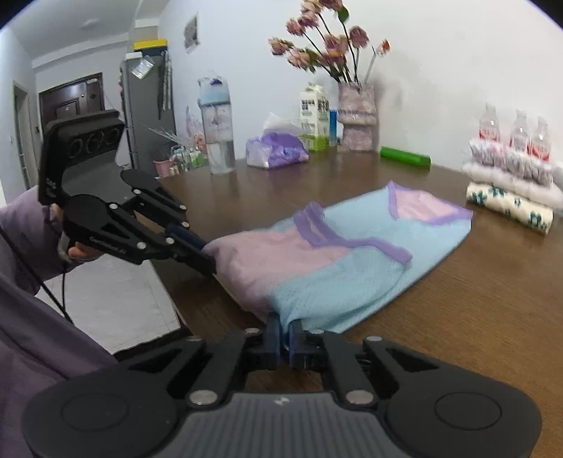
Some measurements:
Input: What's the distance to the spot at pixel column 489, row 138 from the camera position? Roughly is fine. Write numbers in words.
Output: five hundred twenty millimetres
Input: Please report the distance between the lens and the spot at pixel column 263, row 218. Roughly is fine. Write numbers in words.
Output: three hundred fifty-six millimetres
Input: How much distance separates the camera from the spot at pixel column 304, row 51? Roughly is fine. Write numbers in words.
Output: seven hundred fifty-two millimetres
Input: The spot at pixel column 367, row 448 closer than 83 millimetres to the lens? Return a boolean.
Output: true
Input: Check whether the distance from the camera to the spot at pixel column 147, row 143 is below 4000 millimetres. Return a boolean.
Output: true
